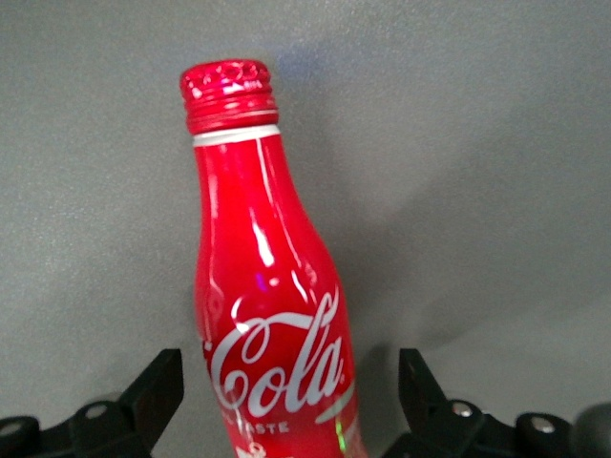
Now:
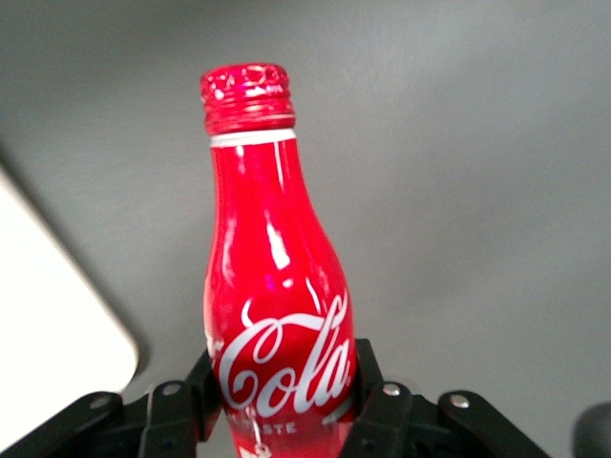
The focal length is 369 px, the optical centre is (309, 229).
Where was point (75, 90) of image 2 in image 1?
out of view
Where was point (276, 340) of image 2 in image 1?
moved
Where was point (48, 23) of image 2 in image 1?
out of view
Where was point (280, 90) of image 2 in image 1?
moved
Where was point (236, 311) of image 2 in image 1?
moved
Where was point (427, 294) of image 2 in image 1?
[546, 335]
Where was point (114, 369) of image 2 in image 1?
out of view
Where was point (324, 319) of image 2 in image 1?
moved
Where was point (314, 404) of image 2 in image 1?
moved
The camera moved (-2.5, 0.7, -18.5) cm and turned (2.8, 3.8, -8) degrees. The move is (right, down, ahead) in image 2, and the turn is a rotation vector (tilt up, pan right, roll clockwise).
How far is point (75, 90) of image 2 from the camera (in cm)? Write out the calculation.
Match in image 1: out of view, so can't triangulate
Depth ≈ 29.3 cm
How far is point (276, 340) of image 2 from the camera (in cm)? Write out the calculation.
Match in image 1: it moved, so can't triangulate
Depth ≈ 10.2 cm
